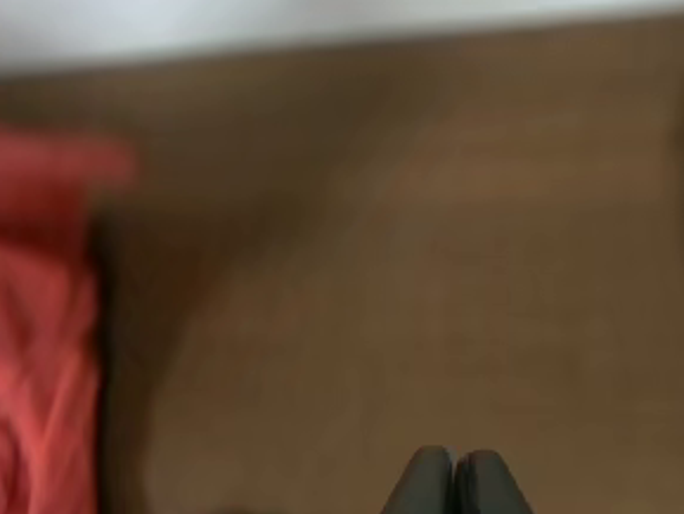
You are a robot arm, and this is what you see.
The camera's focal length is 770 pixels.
Pick the nearer of the surface at column 590, row 309 and the surface at column 10, row 287.
Answer:
surface at column 590, row 309
which one is more distant the surface at column 368, row 275 or the surface at column 656, row 297
Answer:
surface at column 368, row 275
What's the range from the camera to the surface at column 375, row 429? Use cm.
Answer:
50.2
Guess how far the surface at column 363, row 505 is from the lens. Use cm.
Answer:
48.8
What's the distance to the surface at column 436, row 410 from the camera position? Use cm.
Answer:
48.8
Kindly provide the distance between the surface at column 375, row 429 and the surface at column 368, row 275. Use cm.
Answer:
10.6
